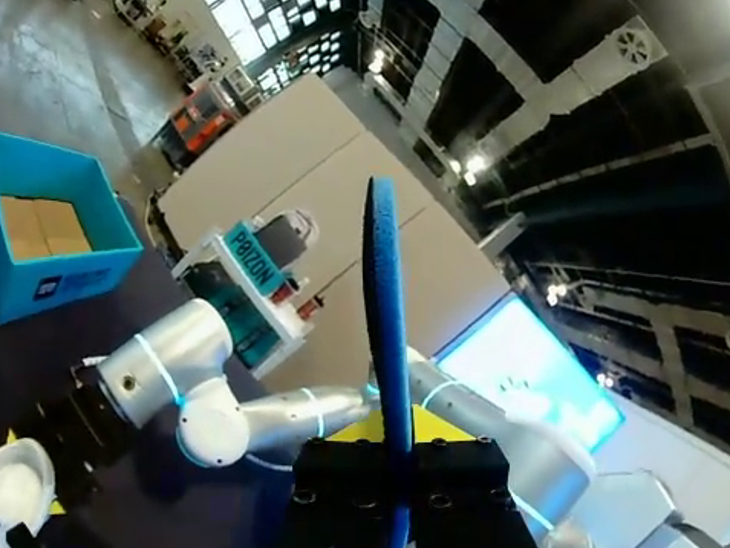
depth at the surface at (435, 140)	7.60 m
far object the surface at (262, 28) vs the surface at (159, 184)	the surface at (262, 28)
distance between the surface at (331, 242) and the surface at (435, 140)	6.57 m
